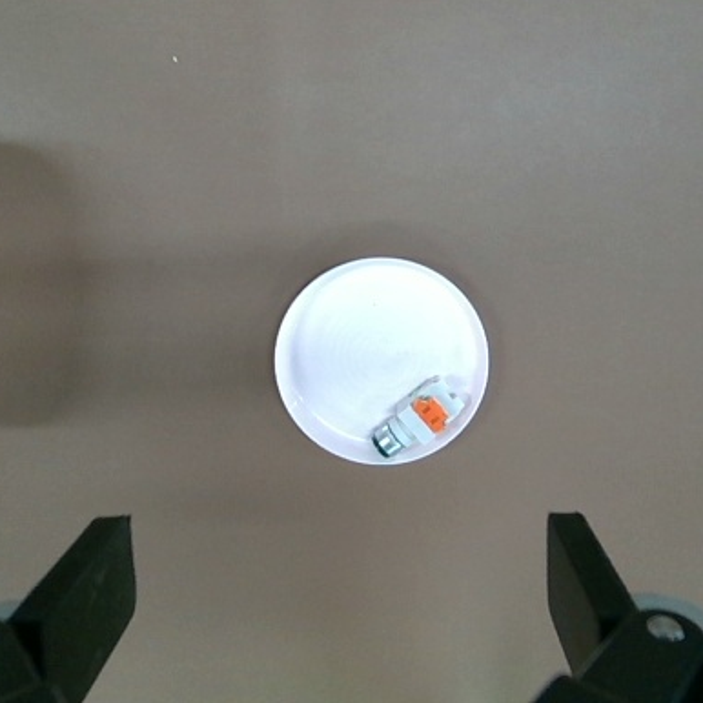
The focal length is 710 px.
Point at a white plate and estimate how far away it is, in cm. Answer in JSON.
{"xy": [379, 325], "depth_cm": 61.7}
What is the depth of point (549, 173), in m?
0.601
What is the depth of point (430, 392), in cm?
61.3
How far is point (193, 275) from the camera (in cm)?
61.8
